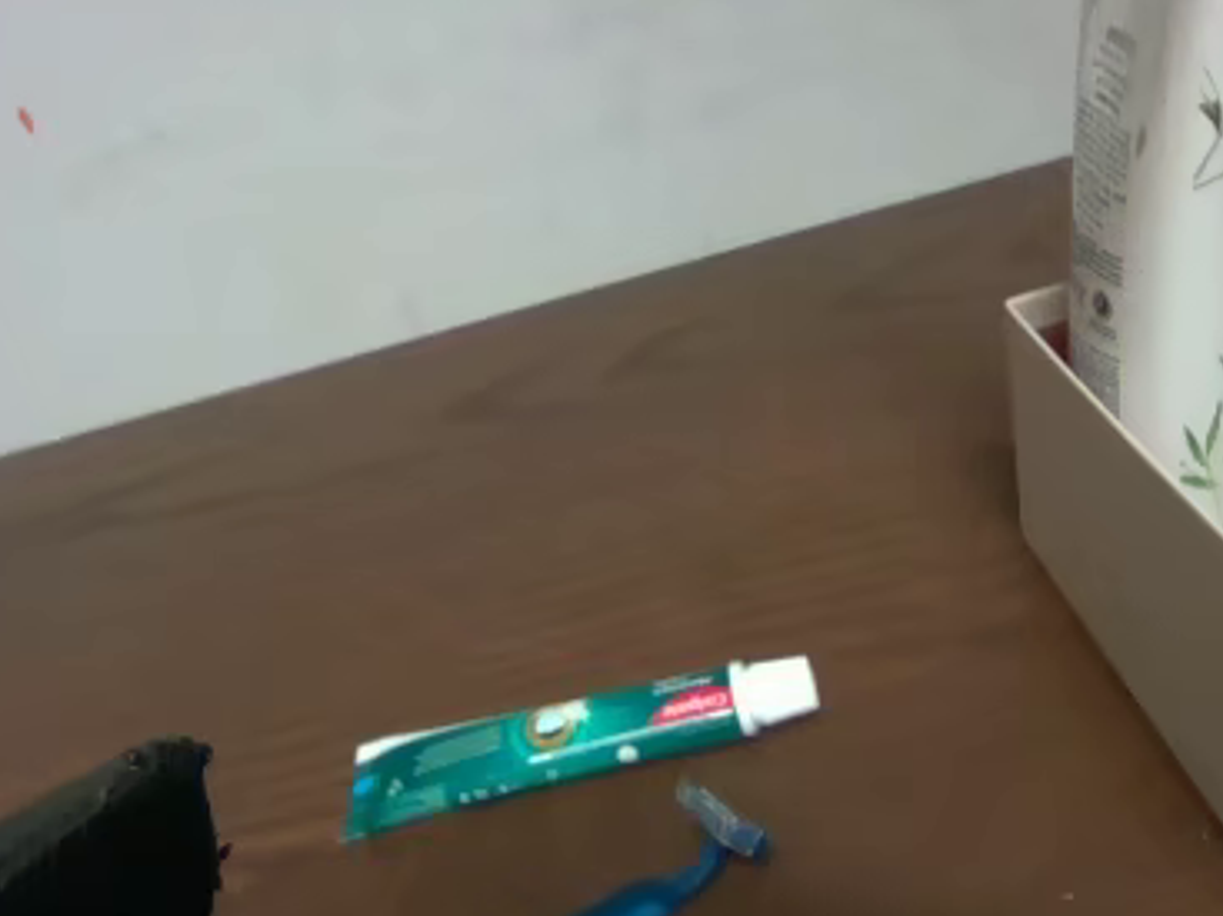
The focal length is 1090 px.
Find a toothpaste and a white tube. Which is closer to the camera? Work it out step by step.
Toothpaste: pixel (428, 771), depth ≈ 32.3 cm
White tube: pixel (1161, 98), depth ≈ 23.5 cm
Comparison: 23.5 < 32.3
Answer: white tube
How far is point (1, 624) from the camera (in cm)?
45.2
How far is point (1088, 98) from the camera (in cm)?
26.8
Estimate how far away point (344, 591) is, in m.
0.423
